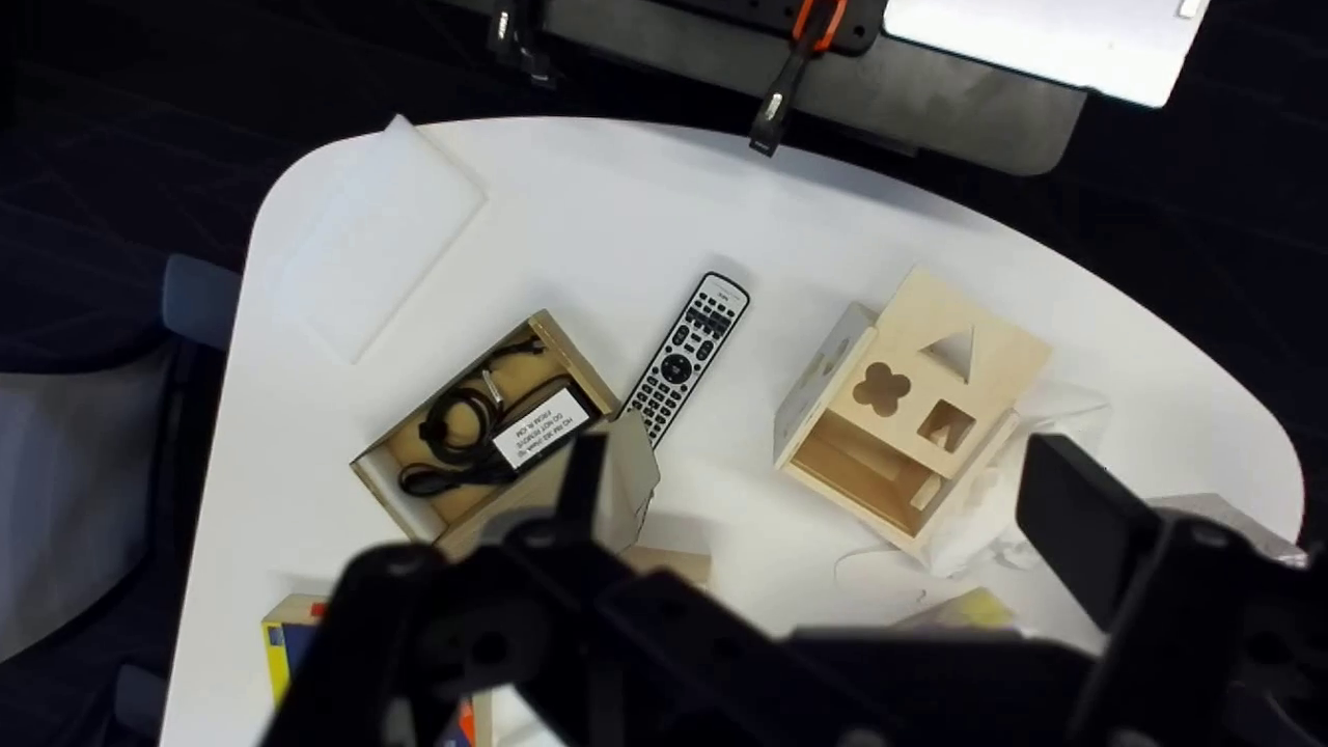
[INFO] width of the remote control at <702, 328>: 0.050m
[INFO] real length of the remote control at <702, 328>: 0.162m
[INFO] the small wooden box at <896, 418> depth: 0.621m
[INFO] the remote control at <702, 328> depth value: 0.728m
